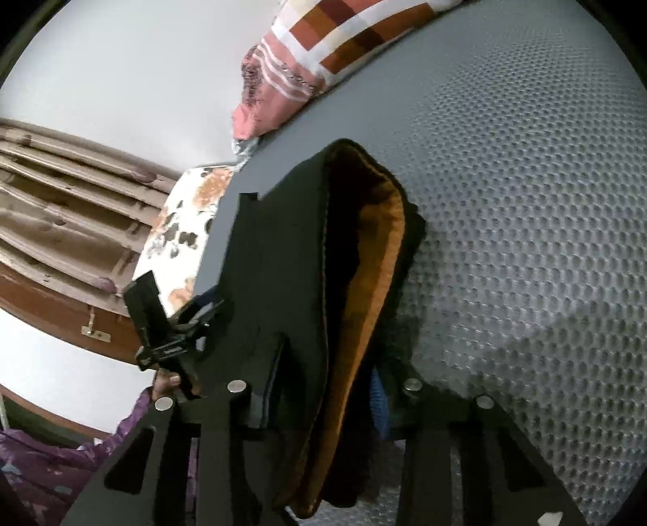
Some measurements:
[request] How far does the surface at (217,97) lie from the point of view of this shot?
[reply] approx. 50.6 cm
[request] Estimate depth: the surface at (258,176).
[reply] approx. 42.2 cm
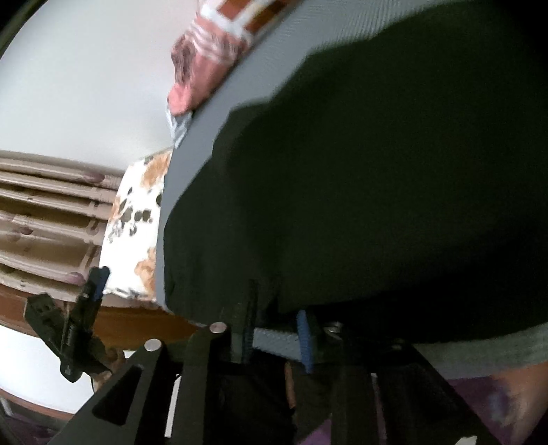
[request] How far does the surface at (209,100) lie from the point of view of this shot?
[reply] approx. 45.1 cm
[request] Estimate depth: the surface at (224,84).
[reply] approx. 38.3 cm
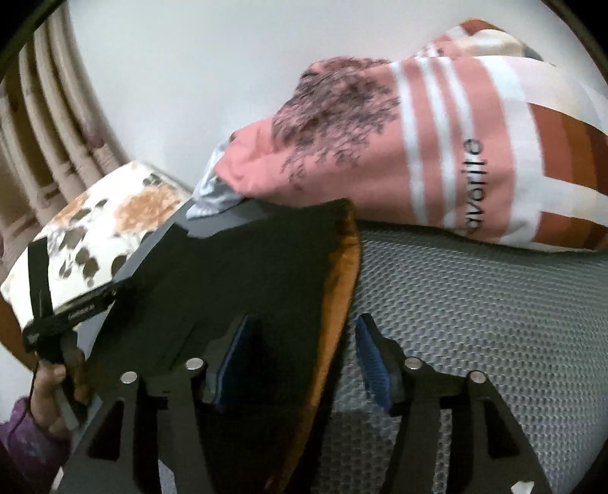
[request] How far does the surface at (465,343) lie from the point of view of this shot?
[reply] approx. 10.4 cm
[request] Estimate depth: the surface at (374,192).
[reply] approx. 15.6 cm
